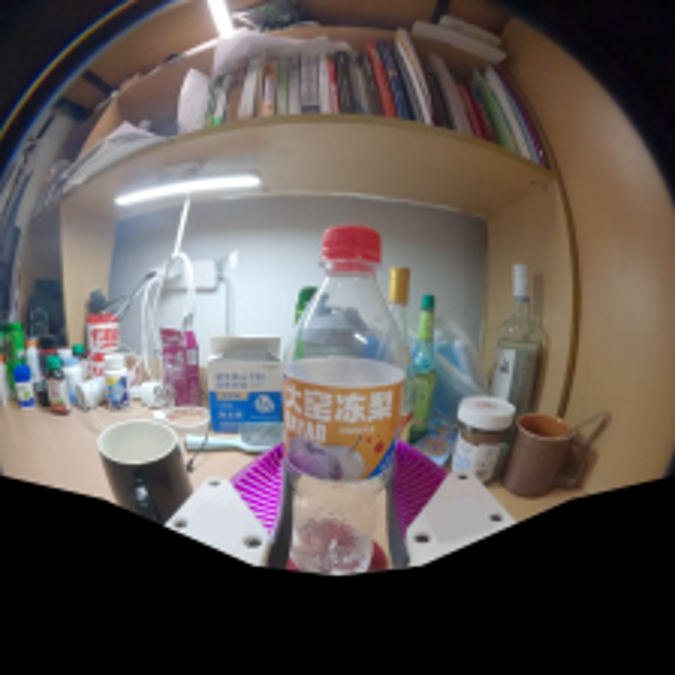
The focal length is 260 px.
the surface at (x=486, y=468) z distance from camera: 275 mm
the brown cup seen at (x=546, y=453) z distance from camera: 217 mm
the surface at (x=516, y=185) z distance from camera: 321 mm
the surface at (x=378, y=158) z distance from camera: 340 mm
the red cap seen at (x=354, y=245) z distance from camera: 100 mm
